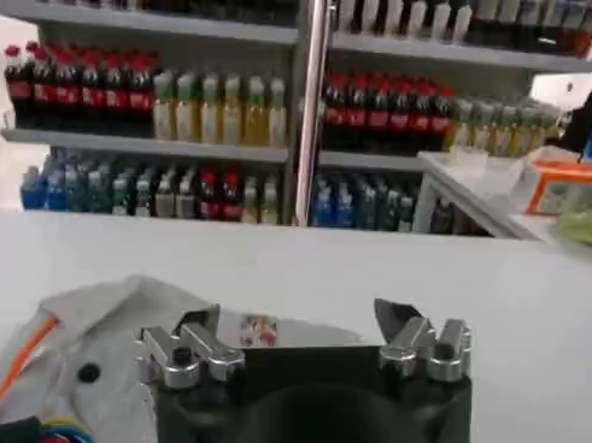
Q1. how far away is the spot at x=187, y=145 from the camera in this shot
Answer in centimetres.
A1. ~125.6 centimetres

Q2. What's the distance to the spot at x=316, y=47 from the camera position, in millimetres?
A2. ~1061 millimetres

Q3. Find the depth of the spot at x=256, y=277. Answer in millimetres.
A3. ~460 millimetres

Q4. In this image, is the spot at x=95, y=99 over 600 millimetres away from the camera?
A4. yes

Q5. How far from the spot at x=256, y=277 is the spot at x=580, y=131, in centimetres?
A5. ~110.3 centimetres

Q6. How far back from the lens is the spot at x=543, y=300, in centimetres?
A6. ~48.2 centimetres

